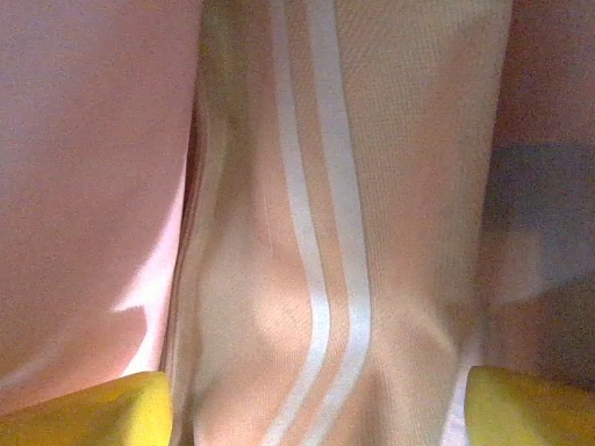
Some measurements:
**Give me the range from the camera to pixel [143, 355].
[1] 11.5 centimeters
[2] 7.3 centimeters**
[1]

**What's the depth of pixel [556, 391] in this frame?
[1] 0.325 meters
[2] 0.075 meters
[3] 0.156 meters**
[2]

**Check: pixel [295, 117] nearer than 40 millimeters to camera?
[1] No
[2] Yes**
[1]

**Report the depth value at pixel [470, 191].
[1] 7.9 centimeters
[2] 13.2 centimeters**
[1]

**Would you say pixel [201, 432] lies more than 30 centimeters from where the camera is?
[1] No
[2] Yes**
[1]

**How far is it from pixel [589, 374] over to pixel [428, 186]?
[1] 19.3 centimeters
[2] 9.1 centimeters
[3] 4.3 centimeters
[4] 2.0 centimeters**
[3]

